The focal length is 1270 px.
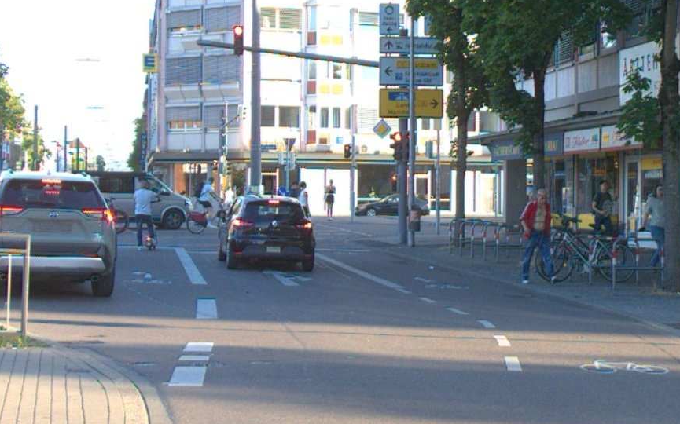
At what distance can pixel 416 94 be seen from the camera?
37933 millimetres

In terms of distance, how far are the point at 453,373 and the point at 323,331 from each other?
351 centimetres

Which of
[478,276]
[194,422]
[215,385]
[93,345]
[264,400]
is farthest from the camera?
[478,276]

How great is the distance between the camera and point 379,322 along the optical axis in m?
14.9

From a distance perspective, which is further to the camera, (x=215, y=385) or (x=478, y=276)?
(x=478, y=276)

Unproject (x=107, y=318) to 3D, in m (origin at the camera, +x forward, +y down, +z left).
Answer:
(14.91, 1.17, 2.69)

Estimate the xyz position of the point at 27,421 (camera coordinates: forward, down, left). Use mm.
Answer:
(7748, 1191, 1866)

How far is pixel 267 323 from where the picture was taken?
14.4 metres

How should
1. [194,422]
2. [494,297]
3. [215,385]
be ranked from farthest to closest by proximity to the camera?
[494,297] > [215,385] > [194,422]

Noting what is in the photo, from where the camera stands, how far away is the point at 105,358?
36.0 ft

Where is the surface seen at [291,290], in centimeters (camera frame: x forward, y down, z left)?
(2015, 117, 76)

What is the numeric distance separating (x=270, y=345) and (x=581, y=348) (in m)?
3.00

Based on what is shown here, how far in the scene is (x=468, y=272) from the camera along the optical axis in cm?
2504

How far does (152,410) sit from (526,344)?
5274 mm

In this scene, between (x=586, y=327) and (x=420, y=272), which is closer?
(x=586, y=327)

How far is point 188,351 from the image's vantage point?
11449mm

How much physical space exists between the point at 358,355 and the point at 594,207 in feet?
65.2

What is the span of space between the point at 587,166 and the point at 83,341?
26179mm

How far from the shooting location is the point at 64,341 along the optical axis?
40.5 ft

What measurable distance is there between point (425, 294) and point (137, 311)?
18.5 ft

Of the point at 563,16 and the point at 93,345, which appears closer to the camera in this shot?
the point at 93,345

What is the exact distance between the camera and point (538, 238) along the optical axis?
21.8 meters

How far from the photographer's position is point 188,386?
9.45 m
